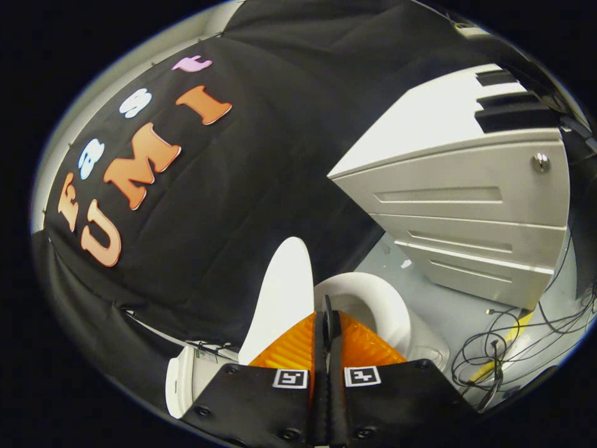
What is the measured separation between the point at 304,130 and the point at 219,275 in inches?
39.91

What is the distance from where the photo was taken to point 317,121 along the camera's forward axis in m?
0.97

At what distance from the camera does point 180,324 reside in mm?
993

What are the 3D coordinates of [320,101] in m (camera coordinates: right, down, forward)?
(0.094, -0.794, 0.925)

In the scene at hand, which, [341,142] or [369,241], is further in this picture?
[369,241]

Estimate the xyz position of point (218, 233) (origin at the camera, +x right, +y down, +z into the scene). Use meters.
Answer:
(-0.414, 0.054, 0.975)

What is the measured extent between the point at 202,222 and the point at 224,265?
289 mm

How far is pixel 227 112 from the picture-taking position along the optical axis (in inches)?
33.48

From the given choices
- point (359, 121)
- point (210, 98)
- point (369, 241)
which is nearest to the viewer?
point (210, 98)

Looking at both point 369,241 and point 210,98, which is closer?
point 210,98

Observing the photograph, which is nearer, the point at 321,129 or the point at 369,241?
the point at 321,129

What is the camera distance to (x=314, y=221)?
3.830ft

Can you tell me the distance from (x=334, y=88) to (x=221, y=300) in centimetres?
158.2

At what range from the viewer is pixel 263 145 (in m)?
0.95

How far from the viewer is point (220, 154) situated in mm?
897

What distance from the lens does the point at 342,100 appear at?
93.4 centimetres

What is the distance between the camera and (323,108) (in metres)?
0.94

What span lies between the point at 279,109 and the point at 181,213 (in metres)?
0.80

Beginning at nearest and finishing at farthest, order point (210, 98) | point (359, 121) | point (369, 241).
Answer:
point (210, 98) → point (359, 121) → point (369, 241)

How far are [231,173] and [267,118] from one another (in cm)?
38.6

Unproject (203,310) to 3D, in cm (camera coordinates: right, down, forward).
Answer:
(-61.0, 59.6, 102.9)

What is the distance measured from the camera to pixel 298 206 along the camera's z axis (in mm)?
1106

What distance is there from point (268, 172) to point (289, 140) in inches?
8.71
